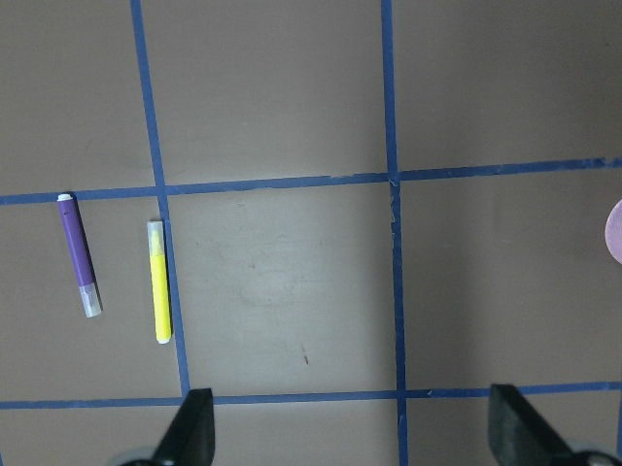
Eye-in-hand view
| depth reading for the spot at (x=216, y=23) | 44 centimeters |
| measured depth of the spot at (x=66, y=326) | 50 centimeters |
| the spot at (x=590, y=213) observed depth | 45 centimeters |
| range to the spot at (x=553, y=337) | 47 centimeters |
